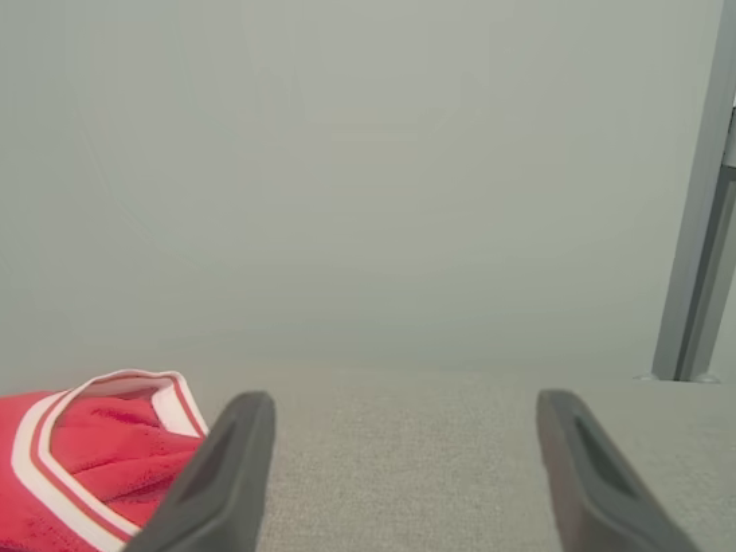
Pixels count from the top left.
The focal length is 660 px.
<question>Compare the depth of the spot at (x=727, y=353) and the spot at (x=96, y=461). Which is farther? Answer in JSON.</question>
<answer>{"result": "spot at (x=727, y=353)"}</answer>
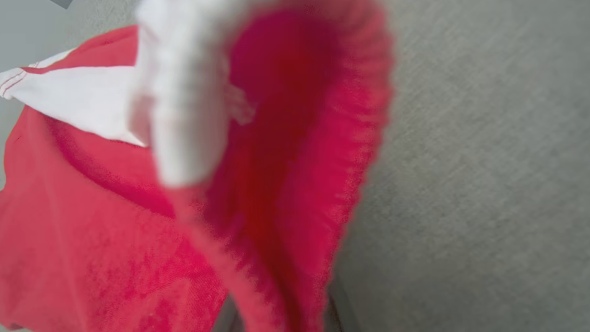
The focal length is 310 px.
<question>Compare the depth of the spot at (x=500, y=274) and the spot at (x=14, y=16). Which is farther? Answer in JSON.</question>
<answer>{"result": "spot at (x=14, y=16)"}</answer>
